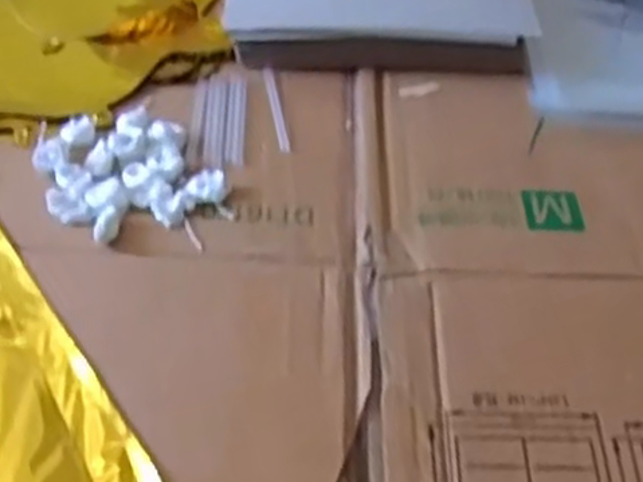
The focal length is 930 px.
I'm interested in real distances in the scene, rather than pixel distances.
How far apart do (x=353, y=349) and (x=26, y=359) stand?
16.2 cm

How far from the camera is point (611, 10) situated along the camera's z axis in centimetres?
68.6

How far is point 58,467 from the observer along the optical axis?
425 millimetres

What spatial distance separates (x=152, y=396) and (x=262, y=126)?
0.681 feet

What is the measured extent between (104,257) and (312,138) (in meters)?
0.155

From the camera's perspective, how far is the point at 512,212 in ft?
1.806

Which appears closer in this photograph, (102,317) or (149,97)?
(102,317)

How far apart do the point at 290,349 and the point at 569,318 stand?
15.1cm

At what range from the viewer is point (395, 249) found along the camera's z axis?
526 millimetres

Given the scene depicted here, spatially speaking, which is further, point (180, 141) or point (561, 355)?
point (180, 141)

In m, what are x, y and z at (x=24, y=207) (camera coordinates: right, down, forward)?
(-0.168, -0.020, 0.534)

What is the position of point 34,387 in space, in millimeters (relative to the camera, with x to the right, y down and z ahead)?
(-137, 69, 452)

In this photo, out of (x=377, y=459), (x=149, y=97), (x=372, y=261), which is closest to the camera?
(x=377, y=459)

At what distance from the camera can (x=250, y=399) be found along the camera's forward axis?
1.503 feet

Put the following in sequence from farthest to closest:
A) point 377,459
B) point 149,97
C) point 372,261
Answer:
point 149,97
point 372,261
point 377,459

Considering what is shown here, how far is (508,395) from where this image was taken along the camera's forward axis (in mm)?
466

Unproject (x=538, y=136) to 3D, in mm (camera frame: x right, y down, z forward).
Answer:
(141, -68, 599)

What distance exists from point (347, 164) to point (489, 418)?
190 mm

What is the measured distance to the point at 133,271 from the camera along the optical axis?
507 mm

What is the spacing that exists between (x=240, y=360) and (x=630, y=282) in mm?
222

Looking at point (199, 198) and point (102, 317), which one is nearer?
point (102, 317)

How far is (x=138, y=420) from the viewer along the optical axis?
0.446 meters

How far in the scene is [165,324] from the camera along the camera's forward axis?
0.483m
